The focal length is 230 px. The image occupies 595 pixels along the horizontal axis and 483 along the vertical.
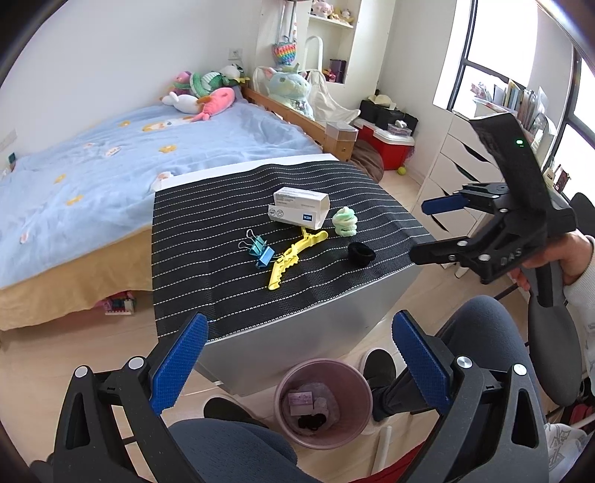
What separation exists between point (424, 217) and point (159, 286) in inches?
45.36

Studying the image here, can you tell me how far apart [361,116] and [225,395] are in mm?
1884

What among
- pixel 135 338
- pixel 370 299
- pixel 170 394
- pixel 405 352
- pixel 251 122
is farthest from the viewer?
pixel 251 122

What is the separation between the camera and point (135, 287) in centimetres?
53.3

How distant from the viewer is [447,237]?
935 millimetres

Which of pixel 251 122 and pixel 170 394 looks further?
pixel 251 122

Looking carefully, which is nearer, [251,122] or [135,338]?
[135,338]

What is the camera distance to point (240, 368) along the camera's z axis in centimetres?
30.3

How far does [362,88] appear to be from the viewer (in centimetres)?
137.2

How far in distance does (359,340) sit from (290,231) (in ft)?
1.39

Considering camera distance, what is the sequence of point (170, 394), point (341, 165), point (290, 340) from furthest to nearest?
point (341, 165), point (290, 340), point (170, 394)

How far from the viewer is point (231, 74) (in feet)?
3.30

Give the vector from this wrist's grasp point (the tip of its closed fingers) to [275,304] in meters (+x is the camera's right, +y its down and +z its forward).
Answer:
(-0.026, 0.021, 0.105)

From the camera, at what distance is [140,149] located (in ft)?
2.08

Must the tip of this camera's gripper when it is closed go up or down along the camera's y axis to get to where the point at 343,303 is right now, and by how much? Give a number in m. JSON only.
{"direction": "down", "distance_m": 0.028}

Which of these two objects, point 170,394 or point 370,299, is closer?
point 170,394

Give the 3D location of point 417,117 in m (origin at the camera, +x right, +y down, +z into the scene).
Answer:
(0.888, -1.021, 1.349)

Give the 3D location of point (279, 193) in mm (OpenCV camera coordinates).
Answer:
(-27, -77, 292)

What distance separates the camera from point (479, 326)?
0.23 meters

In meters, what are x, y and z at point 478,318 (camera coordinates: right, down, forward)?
(0.248, 0.093, 0.238)

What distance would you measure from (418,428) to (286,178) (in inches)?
31.87

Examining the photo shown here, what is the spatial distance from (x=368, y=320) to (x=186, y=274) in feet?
1.16

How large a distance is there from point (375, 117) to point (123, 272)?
1.73 m

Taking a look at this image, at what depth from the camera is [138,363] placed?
0.06 meters

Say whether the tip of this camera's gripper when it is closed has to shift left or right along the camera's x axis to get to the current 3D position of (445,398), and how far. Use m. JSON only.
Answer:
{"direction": "right", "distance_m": 0.049}

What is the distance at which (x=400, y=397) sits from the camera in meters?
0.36

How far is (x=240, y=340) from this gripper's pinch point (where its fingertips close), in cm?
12.5
